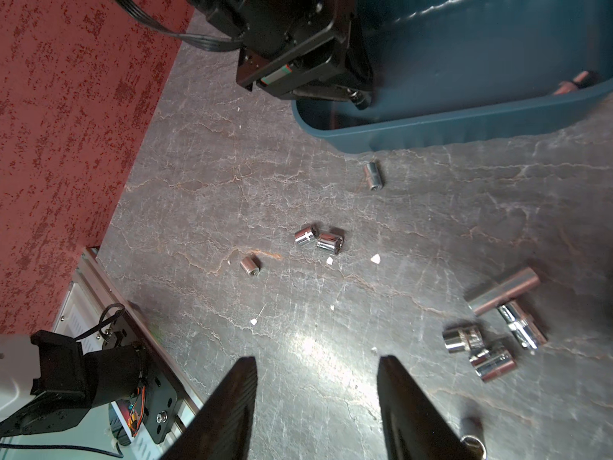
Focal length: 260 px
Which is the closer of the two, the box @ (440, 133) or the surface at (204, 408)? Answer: Closer: the surface at (204, 408)
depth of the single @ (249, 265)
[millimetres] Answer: Maybe 308 millimetres.
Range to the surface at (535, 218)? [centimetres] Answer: Roughly 19 centimetres from the viewpoint.
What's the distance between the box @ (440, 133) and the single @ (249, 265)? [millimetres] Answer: My estimate is 231 millimetres.
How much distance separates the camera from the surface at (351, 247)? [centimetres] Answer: It's roughly 26 centimetres from the lens.
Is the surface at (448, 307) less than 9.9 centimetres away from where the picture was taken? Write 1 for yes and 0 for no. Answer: 0
